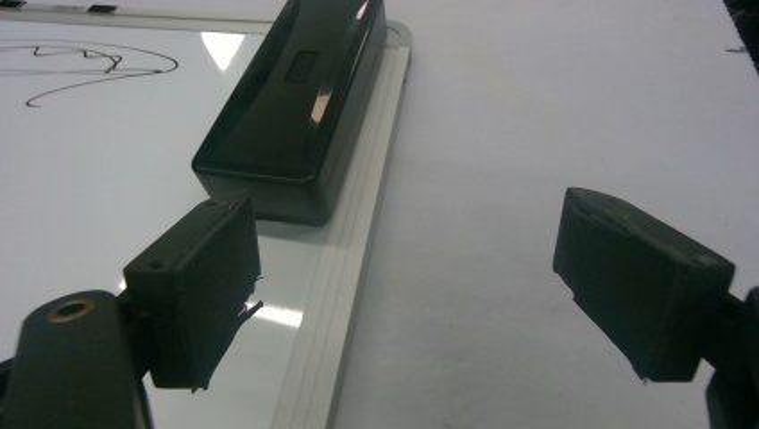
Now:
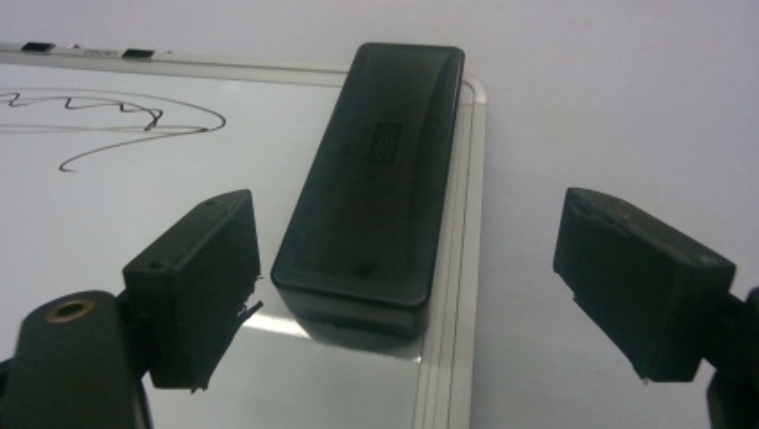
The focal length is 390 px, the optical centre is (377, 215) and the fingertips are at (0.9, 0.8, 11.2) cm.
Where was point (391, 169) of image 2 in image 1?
[303, 86]
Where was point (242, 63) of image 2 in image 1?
[196, 16]
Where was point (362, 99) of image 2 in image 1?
[287, 32]
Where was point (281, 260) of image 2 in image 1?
[201, 153]
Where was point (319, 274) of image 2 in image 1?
[231, 161]
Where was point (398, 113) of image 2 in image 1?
[317, 43]
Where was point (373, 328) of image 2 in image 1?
[283, 216]
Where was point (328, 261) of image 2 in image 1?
[238, 152]
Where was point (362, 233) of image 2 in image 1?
[270, 131]
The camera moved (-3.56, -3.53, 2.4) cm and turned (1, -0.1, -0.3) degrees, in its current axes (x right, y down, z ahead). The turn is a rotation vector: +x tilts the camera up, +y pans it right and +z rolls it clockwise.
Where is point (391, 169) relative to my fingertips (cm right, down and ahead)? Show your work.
In image 1: (303, 86)
Lens distortion: small
With the camera's turn undone = (303, 86) rotated by (-1, 0.1, 0.3) degrees = (305, 93)
Parallax in x = 305 − 391 = -86 px
Pixels from centre = 305 − 377 = -72 px
Depth = (focal length × move right − pixels from centre × move ahead) / parallax = (390 × (-3.56) − (-72) × 2.4) / (-86) = (-1388.4 − (-172.8)) / (-86) = -1215.6 / (-86) = 14.1 cm
Right of the camera = (x − centre x) × depth / focal length = (391 − 377) × 14.1 / 390 = 0.5 cm
Down from the camera = (y − centre y) × depth / focal length = (169 − 215) × 14.1 / 390 = -1.7 cm
From the fingertips = (right, down, depth) − fingertips = (0.5, -1.7, 14.1) − (0.9, 0.8, 11.2) = (-0.4, -2.5, 2.9) cm
Would the fingertips close on that exact spot? no
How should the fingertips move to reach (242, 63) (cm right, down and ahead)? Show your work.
In image 1: (196, 16)
Lens distortion: small
With the camera's turn undone = (196, 16) rotated by (-1, 0.1, 0.3) degrees = (199, 24)
Parallax in x = 199 − 242 = -43 px
Pixels from centre = 199 − 377 = -178 px
Depth = (focal length × move right − pixels from centre × move ahead) / parallax = (390 × (-3.56) − (-178) × 2.4) / (-43) = (-1388.4 − (-427.2)) / (-43) = -961.2 / (-43) = 22.4 cm
Right of the camera = (x − centre x) × depth / focal length = (242 − 377) × 22.4 / 390 = -7.8 cm
Down from the camera = (y − centre y) × depth / focal length = (63 − 215) × 22.4 / 390 = -8.7 cm
From the fingertips = (right, down, depth) − fingertips = (-7.8, -8.7, 22.4) − (0.9, 0.8, 11.2) = (-8.7, -9.5, 11.2) cm
Would the fingertips close on that exact spot? no
